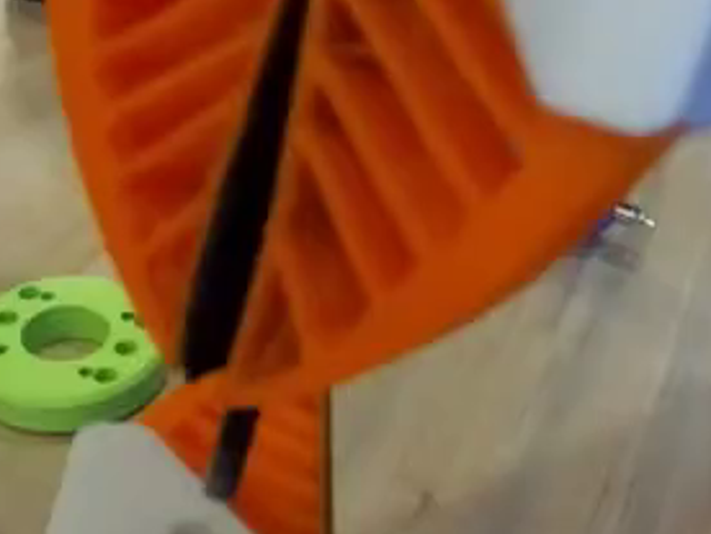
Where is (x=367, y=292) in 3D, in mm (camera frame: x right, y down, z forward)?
(1, 3, 120)

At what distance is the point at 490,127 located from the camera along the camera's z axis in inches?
4.48

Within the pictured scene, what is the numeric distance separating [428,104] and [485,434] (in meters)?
0.31

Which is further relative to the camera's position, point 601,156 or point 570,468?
point 570,468

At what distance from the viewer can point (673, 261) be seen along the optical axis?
1.776ft

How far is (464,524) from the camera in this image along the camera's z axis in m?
0.36

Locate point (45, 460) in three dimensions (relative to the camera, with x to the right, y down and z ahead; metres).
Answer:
(-0.125, 0.078, 0.370)

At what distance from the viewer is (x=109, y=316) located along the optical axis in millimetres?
417

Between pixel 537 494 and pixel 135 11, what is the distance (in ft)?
0.98

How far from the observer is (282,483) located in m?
0.17

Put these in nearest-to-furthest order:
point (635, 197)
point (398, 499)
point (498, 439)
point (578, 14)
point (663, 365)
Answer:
point (578, 14), point (398, 499), point (498, 439), point (663, 365), point (635, 197)

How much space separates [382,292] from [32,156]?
499 millimetres

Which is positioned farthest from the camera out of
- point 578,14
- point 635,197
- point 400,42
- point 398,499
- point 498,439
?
point 635,197

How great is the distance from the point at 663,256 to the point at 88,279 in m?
0.32

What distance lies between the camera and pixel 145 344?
1.325 feet

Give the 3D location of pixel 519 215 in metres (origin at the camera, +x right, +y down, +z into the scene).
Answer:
(0.019, -0.006, 0.108)

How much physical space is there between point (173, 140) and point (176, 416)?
4.4cm

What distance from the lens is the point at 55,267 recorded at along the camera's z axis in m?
0.48

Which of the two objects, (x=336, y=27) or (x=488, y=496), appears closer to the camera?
(x=336, y=27)

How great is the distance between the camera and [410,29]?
0.12 meters

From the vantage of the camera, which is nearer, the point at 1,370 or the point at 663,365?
the point at 1,370

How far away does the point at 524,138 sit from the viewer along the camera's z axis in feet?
0.35
